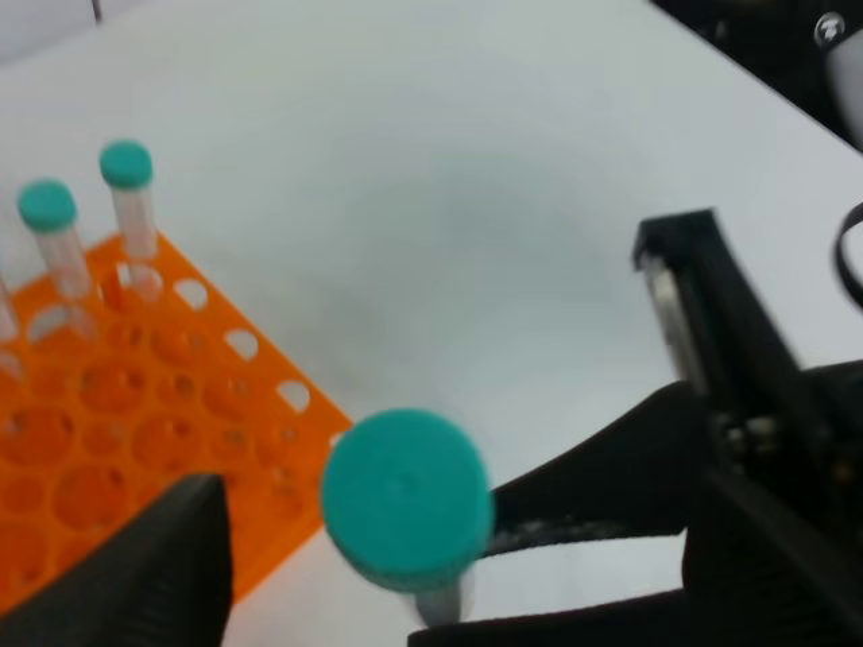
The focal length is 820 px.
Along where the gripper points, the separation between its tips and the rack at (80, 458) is 18.1 centimetres.
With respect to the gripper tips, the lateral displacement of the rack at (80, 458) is 14.6 centimetres left.
